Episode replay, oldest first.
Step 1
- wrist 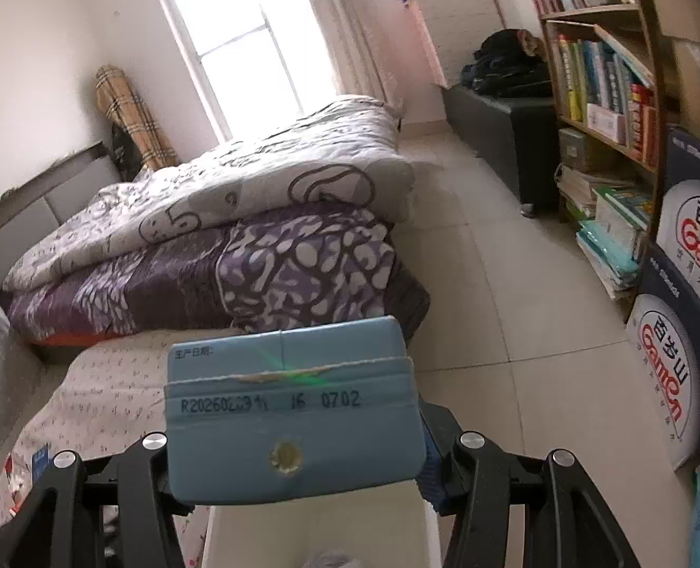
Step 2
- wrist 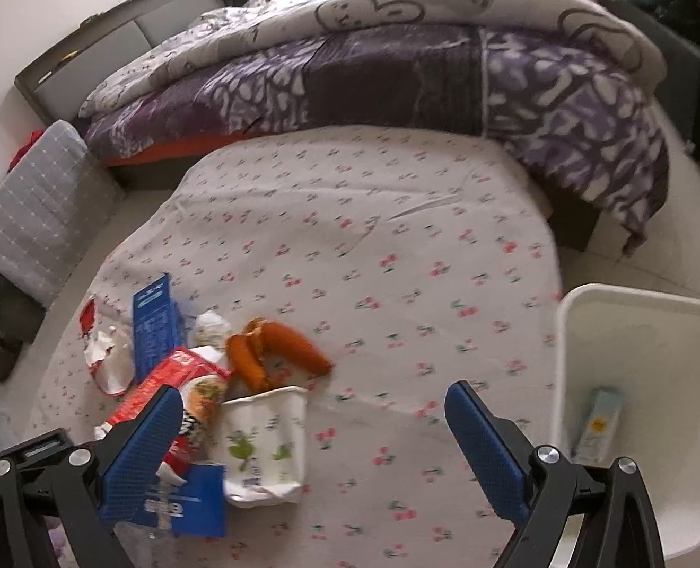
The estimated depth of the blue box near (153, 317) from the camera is 0.274 metres.
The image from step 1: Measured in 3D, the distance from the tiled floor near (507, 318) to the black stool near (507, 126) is 0.605 metres.
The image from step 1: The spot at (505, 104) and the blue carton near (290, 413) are 1.126 metres apart.
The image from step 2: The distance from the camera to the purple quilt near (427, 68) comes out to 0.351 metres.
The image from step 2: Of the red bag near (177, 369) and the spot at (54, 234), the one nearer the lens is the red bag near (177, 369).
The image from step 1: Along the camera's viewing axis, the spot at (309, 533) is 0.355 metres out.
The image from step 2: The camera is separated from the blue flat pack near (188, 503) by 0.164 metres.
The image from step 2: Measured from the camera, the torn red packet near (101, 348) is 0.262 metres away.
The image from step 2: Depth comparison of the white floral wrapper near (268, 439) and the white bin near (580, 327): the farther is the white bin.
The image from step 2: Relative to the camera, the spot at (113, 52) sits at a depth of 1.071 metres.
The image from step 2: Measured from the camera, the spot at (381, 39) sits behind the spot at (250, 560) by 0.234 metres.
